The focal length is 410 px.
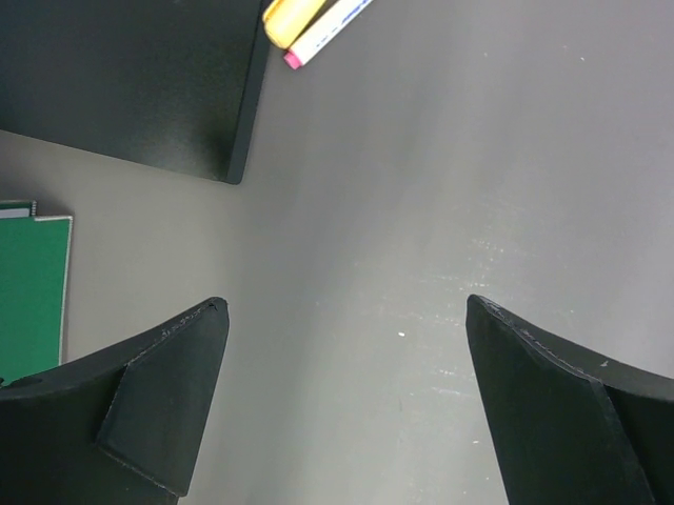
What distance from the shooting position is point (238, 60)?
25.4cm

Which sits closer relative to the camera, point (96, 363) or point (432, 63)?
point (96, 363)

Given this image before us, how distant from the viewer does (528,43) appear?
10.41 inches

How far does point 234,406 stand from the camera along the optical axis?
0.321m

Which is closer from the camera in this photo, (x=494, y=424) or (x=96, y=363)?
(x=96, y=363)

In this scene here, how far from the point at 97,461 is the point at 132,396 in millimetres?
14

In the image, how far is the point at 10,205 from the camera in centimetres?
26.0

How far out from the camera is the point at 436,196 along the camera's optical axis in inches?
11.28

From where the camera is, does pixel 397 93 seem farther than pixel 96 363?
Yes

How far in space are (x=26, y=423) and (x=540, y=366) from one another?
0.095 metres

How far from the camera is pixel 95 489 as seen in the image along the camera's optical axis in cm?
7.5

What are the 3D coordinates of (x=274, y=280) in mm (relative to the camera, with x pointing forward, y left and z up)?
(297, 49, -20)

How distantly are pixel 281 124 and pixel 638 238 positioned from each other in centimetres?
27.1

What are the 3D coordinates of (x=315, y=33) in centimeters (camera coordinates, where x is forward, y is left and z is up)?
(25.0, 1.6, 13.5)

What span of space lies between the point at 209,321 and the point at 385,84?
20.3 cm

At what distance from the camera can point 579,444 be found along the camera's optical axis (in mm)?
76

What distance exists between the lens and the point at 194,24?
24.7 centimetres
